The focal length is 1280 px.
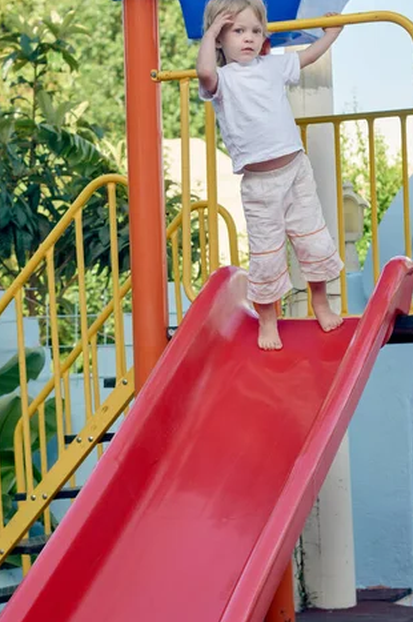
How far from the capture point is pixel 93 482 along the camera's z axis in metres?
4.24

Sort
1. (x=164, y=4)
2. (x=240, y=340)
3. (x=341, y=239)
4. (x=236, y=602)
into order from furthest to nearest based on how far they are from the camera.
(x=164, y=4) → (x=341, y=239) → (x=240, y=340) → (x=236, y=602)

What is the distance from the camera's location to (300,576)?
22.9ft

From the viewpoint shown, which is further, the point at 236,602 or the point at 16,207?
the point at 16,207

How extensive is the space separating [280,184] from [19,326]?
1484mm

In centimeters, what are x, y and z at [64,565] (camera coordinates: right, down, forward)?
(-45, 80, 403)

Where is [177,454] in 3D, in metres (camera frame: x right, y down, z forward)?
(-0.10, 0.51, 4.52)

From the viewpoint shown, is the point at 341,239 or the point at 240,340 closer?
the point at 240,340

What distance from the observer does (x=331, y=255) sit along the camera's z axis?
16.0 ft

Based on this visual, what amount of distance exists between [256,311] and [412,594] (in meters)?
3.24

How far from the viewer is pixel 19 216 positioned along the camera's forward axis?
374 inches

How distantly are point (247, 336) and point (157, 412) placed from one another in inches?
25.4

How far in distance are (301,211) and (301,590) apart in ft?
9.41

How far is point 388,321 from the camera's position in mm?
4571

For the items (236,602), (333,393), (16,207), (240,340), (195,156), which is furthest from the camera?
(195,156)

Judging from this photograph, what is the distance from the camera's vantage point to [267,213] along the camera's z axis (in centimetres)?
480

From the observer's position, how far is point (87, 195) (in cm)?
540

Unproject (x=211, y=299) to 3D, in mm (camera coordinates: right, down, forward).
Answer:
(18, -47, 5004)

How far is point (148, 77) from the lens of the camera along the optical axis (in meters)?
5.08

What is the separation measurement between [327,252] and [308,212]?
0.17m

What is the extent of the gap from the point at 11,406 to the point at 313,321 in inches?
116

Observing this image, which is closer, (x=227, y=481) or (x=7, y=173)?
(x=227, y=481)

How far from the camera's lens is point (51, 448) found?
27.7 ft
